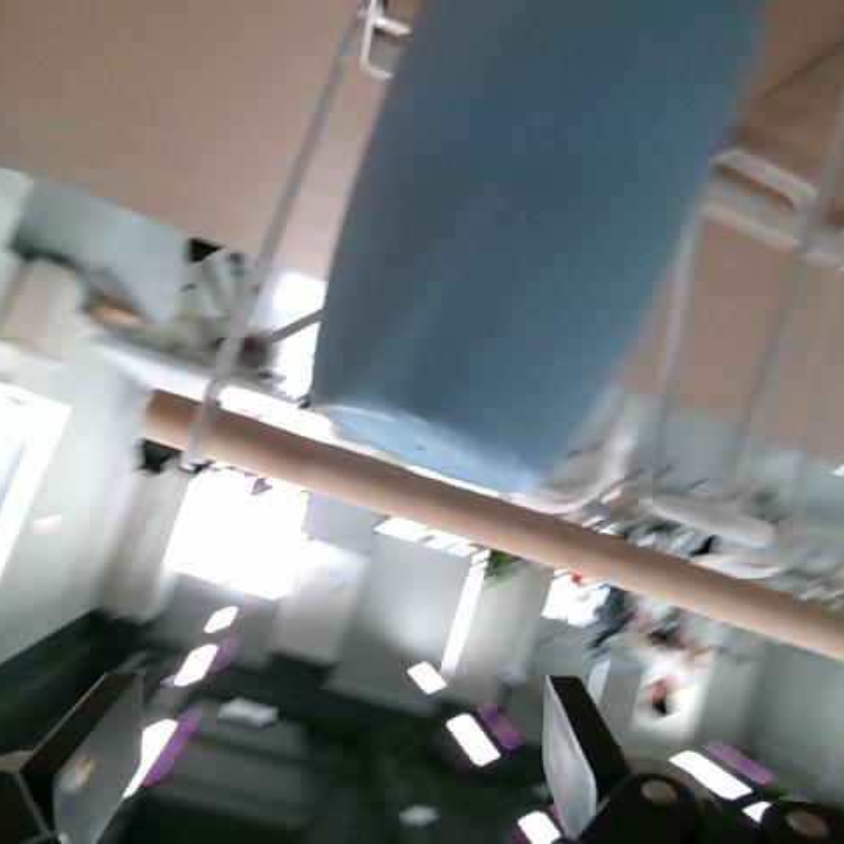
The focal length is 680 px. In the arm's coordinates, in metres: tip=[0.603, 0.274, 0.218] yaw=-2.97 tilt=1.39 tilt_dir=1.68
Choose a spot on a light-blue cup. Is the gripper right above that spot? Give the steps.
Light-blue cup: pixel (526, 231)
Going straight down, the gripper lands: above the picture
Gap right in the picture ≈ 0.005 m
Gap up in the picture ≈ 0.051 m, ignoring height (the point only appears below the landing spot because of the viewpoint)
Picture right, in the arm's axes = (cos(yaw), sin(yaw)) = (cos(-2.97), sin(-2.97)) = (-0.985, -0.171)
Picture up, in the arm's axes = (-sin(yaw), cos(yaw)) = (0.171, -0.985)
Move = gap right × picture right + gap up × picture up = 0.005 × (-0.985, -0.171) + 0.051 × (0.171, -0.985) = (0.004, -0.051) m
New position = tip + move = (0.603, 0.274) + (0.004, -0.051) = (0.607, 0.223) m
Distance to move = √(0.004² + (-0.051)²) = 0.051 m
Lined up (within 0.02 m)? 0.051 ≥ 0.02, so no
